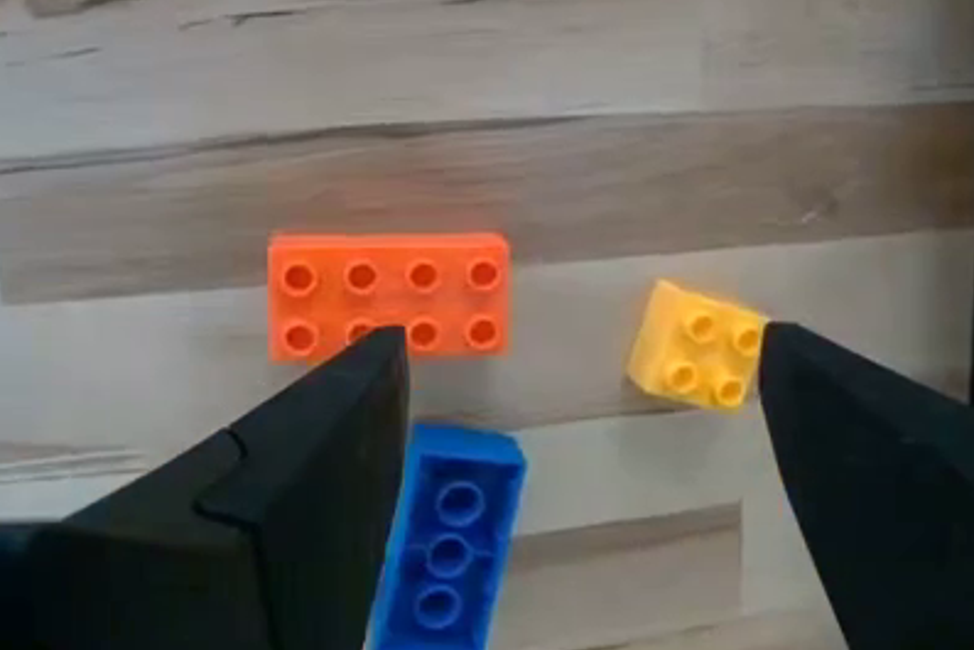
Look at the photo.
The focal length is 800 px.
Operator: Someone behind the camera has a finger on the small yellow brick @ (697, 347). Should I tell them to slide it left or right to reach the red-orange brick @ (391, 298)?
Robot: left
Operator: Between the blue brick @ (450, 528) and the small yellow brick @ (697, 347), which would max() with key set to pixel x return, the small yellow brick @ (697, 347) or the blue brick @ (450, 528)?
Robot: the small yellow brick
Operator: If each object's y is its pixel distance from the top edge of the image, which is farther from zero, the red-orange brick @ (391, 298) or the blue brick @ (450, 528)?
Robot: the blue brick
